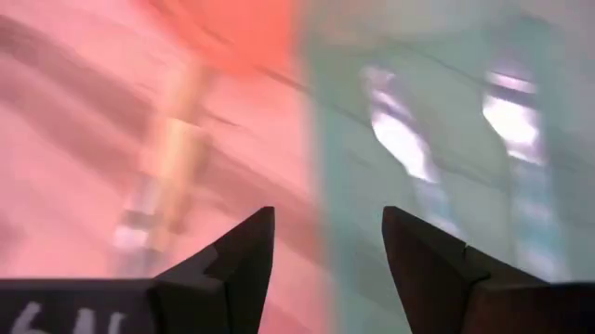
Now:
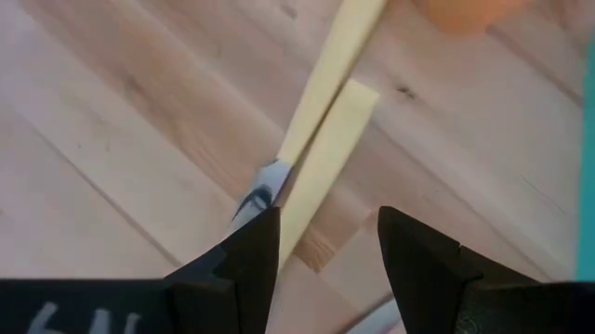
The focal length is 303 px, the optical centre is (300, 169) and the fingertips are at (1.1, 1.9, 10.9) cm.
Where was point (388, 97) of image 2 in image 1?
[219, 130]
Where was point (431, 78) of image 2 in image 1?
[238, 111]
